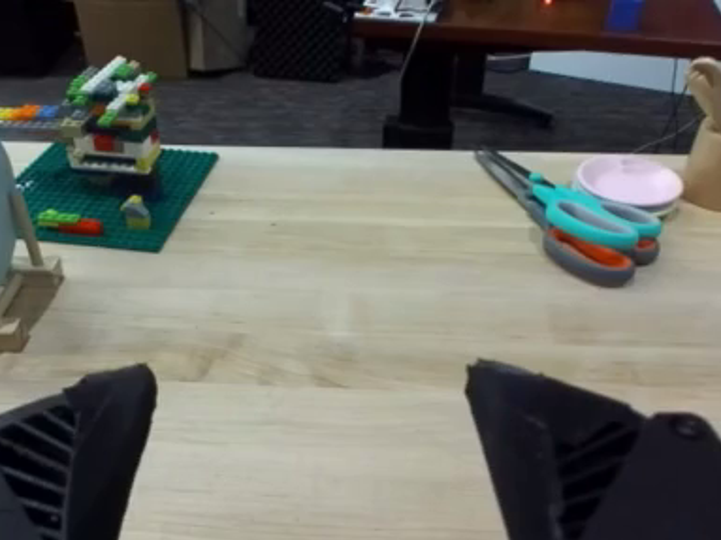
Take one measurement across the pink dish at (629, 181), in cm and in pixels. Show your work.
Actual size ≈ 7.7 cm
Edge pixels: (580, 165), (681, 195)
Size in pixels = sqrt((681 - 580)^2 + (195 - 165)^2) = 105 px
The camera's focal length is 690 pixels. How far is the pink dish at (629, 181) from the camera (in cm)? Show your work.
Distance from the camera = focal length * actual size / size in pixels = 690 * 7.7 / 105 = 50.6 cm
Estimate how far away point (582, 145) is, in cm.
248.9
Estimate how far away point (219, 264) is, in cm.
49.7
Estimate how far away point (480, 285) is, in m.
0.475
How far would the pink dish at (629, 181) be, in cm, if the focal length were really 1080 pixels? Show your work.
Distance from the camera = focal length * actual size / size in pixels = 1080 * 7.7 / 105 = 79.2 cm
